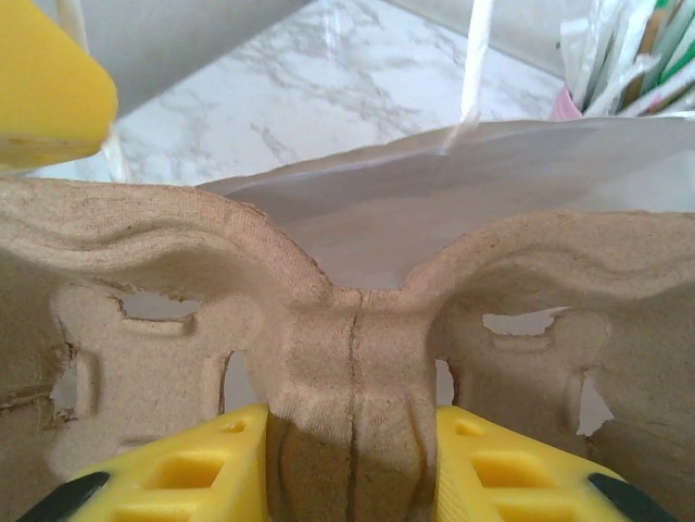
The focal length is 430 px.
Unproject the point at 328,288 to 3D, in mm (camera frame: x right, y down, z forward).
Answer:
(-4, 5, 84)

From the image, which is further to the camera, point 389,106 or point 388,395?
point 389,106

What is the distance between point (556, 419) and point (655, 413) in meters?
0.032

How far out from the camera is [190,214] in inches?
3.20

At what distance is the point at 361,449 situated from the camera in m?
0.083

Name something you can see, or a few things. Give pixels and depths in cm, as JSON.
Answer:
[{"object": "pulp cup carrier", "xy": [348, 327], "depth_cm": 8.6}]

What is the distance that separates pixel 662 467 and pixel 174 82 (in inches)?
28.29

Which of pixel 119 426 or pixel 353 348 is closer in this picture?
pixel 353 348

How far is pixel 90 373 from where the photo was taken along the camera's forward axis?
0.350 feet

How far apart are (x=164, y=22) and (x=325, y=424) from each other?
673 mm

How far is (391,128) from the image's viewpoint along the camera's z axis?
0.529 meters

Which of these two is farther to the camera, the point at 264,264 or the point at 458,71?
the point at 458,71

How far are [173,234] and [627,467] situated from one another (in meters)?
0.126

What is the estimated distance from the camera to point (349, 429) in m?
0.083

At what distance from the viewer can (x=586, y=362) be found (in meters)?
0.107

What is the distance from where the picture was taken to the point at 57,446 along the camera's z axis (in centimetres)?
11.1

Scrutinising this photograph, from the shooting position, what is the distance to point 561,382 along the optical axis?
0.105 meters

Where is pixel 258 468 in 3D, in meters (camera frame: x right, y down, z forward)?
(-0.015, 0.034, 0.072)
